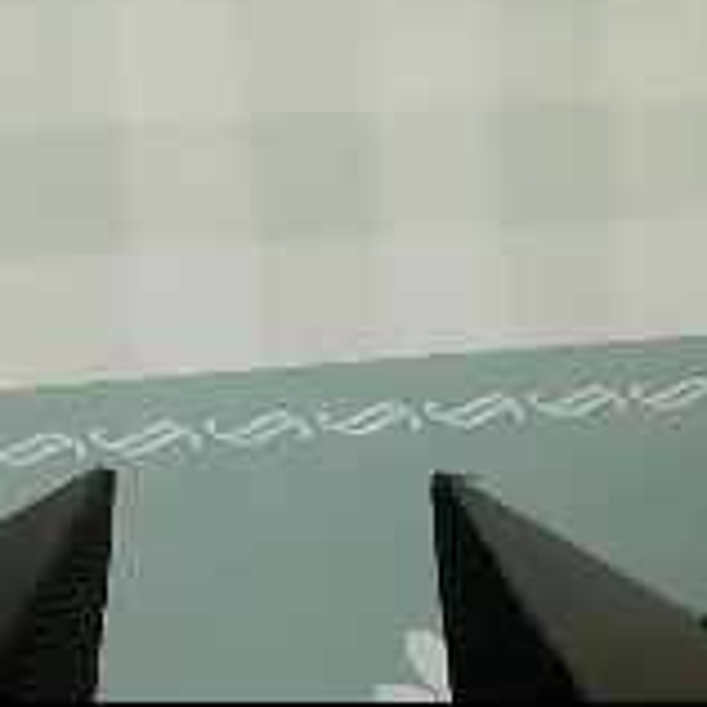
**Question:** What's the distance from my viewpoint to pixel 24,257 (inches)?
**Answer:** 12.5 in

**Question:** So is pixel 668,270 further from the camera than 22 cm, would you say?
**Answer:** yes

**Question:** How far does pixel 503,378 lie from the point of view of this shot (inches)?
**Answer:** 13.7 in

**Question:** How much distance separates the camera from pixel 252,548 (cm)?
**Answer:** 33.2 cm

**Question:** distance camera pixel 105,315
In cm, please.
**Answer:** 32.3 cm

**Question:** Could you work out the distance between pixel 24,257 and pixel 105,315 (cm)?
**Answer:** 3.0 cm

